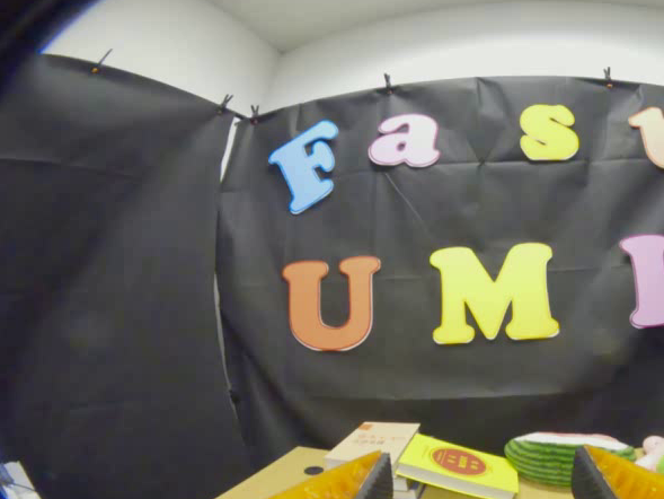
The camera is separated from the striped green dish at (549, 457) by 54.1cm.
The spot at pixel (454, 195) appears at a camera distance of 108.0cm.
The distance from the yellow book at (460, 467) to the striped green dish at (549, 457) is 19.8cm.
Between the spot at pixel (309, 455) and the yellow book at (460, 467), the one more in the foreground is the yellow book at (460, 467).
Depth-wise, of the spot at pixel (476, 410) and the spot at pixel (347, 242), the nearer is the spot at pixel (476, 410).
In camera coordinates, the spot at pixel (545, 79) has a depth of 105.8cm.
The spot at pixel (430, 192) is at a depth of 111.7cm.
